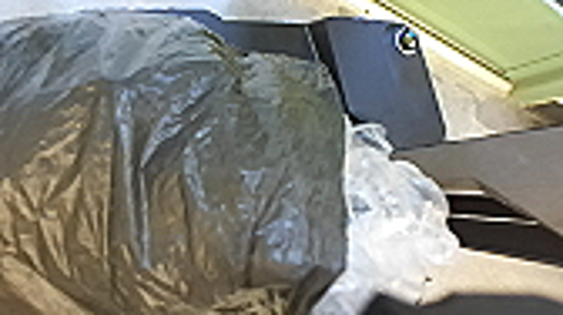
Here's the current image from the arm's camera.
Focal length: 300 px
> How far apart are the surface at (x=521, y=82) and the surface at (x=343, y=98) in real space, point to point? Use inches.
About 38.9 inches
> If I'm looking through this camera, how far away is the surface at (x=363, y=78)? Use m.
About 0.566 metres
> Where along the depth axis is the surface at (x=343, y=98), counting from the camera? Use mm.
About 549 millimetres
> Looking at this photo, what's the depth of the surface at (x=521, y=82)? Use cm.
About 112.9 centimetres
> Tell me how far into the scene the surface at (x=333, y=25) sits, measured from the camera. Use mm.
About 570 millimetres
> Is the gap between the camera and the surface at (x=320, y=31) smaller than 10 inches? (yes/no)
No
